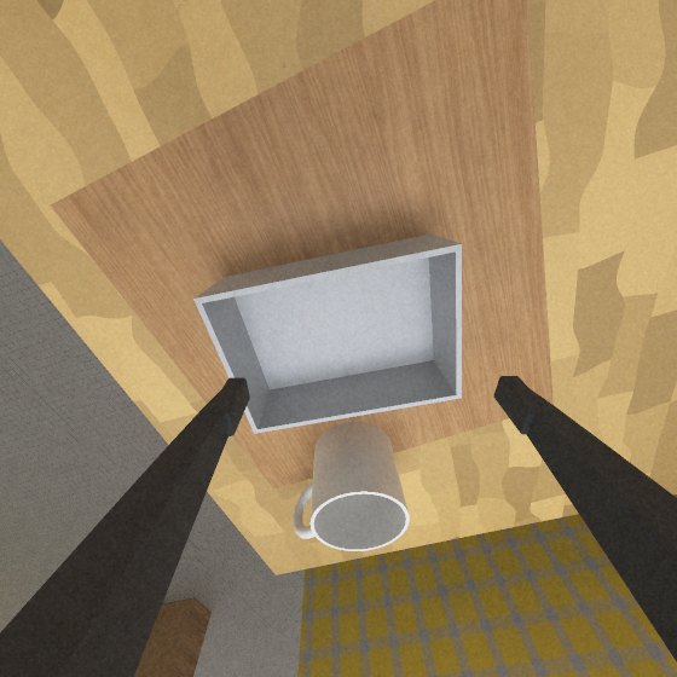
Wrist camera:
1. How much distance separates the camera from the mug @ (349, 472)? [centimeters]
23.6 cm
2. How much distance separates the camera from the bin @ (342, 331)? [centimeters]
23.9 cm
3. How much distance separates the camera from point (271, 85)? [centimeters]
16.8 cm
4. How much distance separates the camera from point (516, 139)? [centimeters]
18.4 cm
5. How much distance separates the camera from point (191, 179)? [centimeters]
18.8 cm
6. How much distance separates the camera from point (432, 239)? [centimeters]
18.7 cm
